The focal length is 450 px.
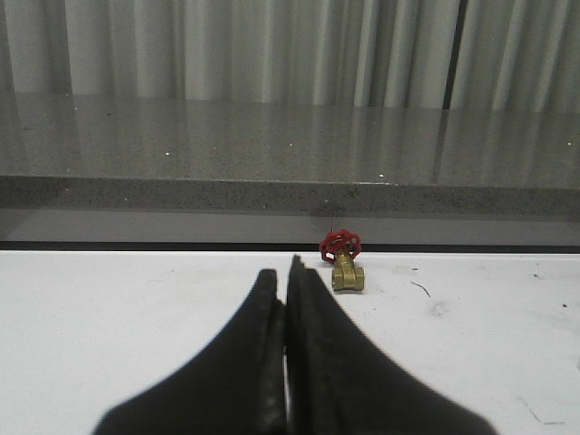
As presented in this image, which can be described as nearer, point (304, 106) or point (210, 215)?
point (210, 215)

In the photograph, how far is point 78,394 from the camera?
0.354 meters

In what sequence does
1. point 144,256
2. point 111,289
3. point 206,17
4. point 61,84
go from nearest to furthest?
point 111,289
point 144,256
point 206,17
point 61,84

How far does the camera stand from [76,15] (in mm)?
1043

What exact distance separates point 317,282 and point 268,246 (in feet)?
1.613

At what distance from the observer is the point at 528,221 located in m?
0.598

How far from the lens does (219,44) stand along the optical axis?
111.9cm

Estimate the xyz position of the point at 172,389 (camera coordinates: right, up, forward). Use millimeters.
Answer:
(-17, -25, 66)

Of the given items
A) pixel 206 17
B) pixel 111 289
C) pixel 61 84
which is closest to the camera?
pixel 111 289

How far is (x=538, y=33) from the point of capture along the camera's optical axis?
1172mm

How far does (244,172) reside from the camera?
589 millimetres

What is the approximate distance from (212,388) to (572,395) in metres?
0.406

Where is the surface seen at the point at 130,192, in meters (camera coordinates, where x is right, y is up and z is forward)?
(-0.196, 0.031, 0.552)

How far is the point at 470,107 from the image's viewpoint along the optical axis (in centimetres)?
123.1

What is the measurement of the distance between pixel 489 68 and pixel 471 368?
3.367 ft

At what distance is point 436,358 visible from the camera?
16.15 inches

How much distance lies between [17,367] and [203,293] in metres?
0.176

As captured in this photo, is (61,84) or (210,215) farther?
(61,84)

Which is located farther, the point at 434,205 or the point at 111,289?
the point at 434,205

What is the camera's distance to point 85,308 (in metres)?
0.454

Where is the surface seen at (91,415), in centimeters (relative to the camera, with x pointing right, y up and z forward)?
(-14.4, -14.3, 33.6)

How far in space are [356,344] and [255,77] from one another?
1150 millimetres

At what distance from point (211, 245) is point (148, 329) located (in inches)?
7.08
